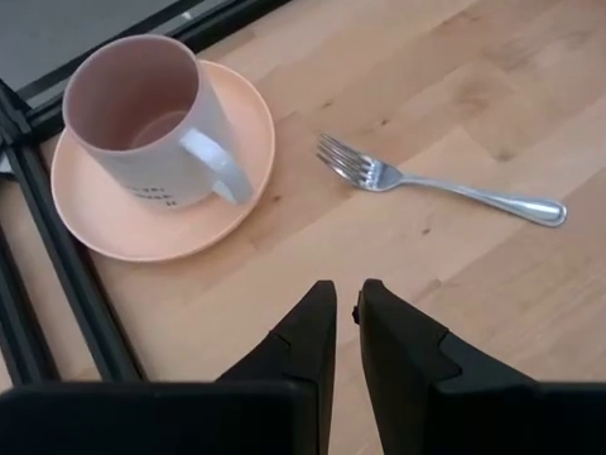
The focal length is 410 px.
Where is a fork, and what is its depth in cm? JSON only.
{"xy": [441, 187], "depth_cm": 31.5}
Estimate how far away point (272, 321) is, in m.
0.293
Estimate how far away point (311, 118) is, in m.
0.351
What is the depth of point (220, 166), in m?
0.256
